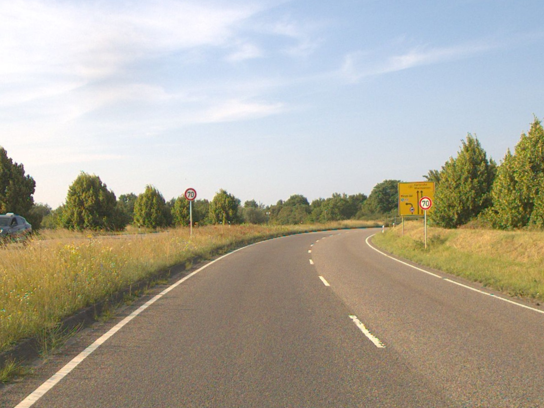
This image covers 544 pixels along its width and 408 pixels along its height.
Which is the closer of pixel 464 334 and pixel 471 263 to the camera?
pixel 464 334

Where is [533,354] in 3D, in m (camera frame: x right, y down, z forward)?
(3.17, 1.74, 9.15)

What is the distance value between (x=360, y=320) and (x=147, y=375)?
536 cm

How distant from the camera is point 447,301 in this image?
14.9m

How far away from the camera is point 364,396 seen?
266 inches

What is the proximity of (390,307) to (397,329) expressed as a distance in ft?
9.60

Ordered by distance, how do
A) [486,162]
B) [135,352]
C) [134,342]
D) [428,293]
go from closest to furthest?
[135,352]
[134,342]
[428,293]
[486,162]

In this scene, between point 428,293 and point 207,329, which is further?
point 428,293

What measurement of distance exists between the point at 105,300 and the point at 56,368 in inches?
203

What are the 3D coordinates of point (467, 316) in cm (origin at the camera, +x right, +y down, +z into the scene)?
(333, 183, 1282)

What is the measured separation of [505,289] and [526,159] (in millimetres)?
15711

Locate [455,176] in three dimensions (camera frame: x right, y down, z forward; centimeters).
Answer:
(1163, -168, 4767)

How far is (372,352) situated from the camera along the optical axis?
8.93 m

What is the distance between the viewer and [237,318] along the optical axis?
39.2ft

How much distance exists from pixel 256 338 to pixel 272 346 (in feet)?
2.17

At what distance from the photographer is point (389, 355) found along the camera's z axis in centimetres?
887

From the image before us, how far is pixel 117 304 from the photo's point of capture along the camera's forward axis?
12946mm

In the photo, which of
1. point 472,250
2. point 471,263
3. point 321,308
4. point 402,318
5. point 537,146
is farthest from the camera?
point 537,146

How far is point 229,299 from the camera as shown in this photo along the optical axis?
14674mm

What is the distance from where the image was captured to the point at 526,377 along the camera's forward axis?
774 centimetres

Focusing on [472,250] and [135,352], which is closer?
[135,352]

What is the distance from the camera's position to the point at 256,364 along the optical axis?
8.16 m

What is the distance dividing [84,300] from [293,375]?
529 cm
